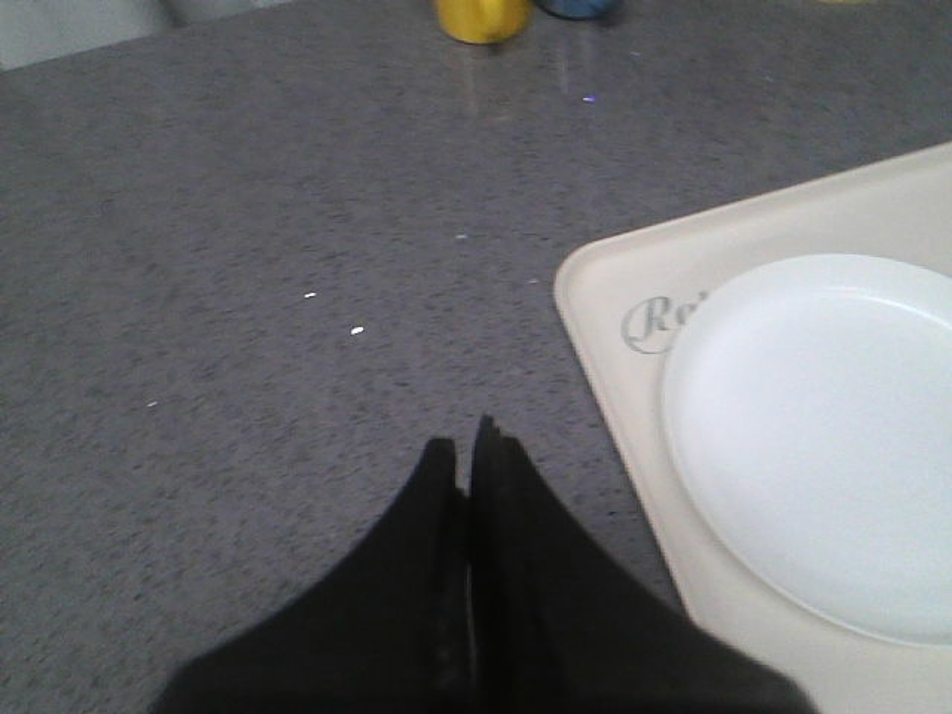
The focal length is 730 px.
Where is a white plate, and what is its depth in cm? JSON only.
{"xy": [808, 387], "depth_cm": 35.6}
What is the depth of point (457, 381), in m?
0.380
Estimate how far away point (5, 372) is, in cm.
40.7
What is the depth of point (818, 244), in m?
0.401
